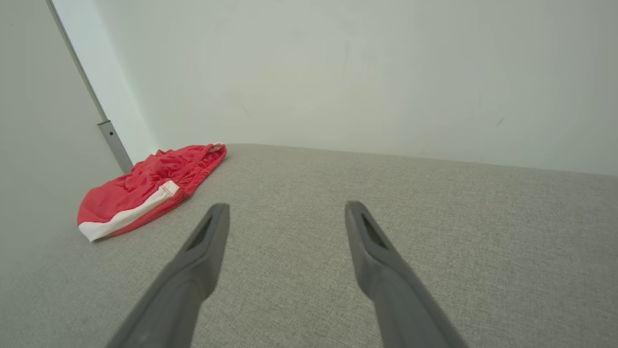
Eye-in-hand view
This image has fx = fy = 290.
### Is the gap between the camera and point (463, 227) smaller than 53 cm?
Yes

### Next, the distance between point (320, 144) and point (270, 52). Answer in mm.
230 mm

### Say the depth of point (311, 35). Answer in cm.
60 cm

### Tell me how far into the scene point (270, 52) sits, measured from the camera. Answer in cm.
66 cm

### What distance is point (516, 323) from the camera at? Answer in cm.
16 cm

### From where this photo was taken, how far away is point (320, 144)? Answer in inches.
27 in

